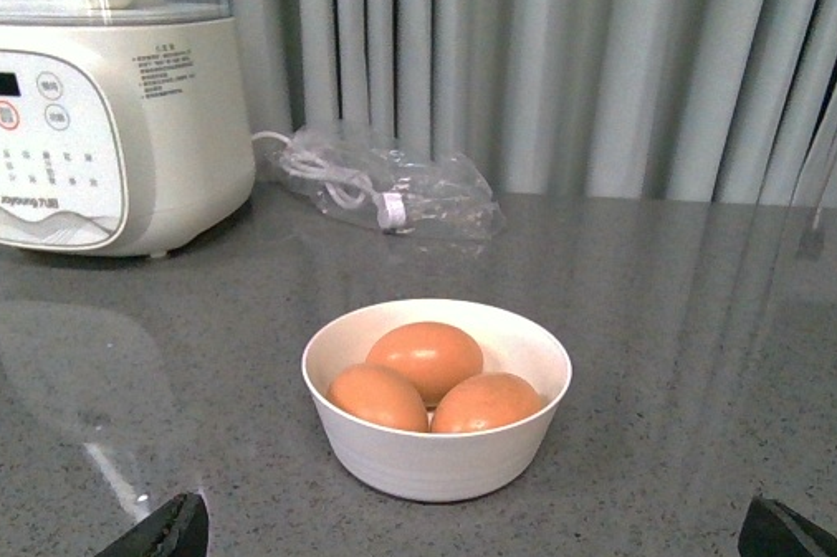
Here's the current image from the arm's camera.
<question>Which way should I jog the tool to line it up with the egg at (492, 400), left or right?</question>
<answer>right</answer>
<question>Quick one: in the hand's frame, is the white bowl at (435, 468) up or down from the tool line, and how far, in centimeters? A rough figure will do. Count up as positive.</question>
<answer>-9</answer>
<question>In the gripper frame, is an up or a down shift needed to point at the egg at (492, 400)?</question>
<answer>down</answer>
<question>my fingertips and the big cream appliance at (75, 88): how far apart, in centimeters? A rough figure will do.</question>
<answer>43</answer>
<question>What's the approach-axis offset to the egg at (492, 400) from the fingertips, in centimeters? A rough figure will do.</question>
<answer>15</answer>
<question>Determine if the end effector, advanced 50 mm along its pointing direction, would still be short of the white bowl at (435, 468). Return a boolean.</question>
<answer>true</answer>
